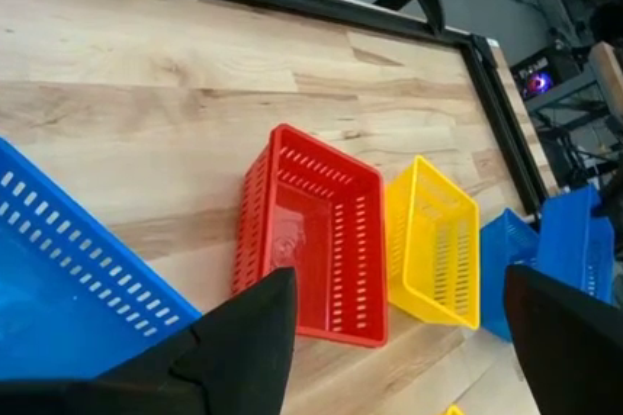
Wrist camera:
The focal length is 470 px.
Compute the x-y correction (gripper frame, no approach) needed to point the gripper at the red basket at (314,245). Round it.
Left 5 cm; down 12 cm.
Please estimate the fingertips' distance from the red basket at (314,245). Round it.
31 cm.
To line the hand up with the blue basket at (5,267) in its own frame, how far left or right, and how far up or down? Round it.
Left 21 cm; down 6 cm.
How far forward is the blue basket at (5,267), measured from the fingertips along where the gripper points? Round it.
13 cm.
